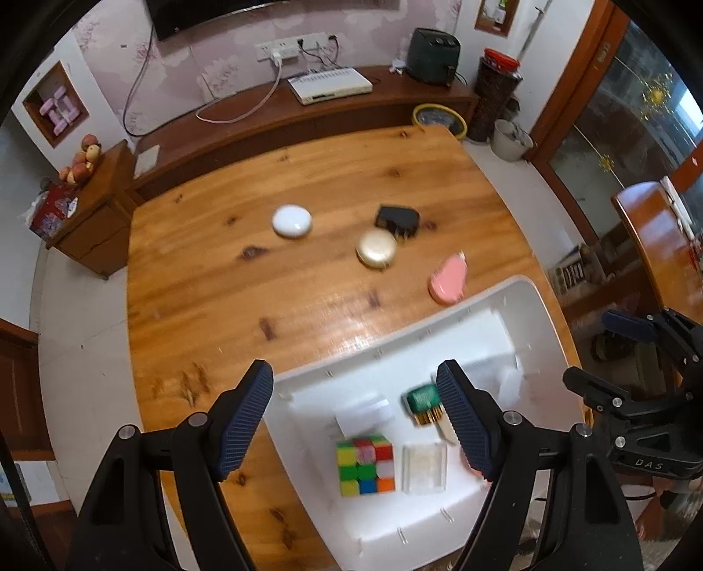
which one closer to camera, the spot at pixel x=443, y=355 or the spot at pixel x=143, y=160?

The spot at pixel x=443, y=355

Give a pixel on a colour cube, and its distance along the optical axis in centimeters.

x=365, y=465, 22 centimetres

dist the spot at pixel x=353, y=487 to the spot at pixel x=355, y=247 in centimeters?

29 centimetres

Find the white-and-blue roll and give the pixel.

I can't tell, because I don't see any white-and-blue roll.

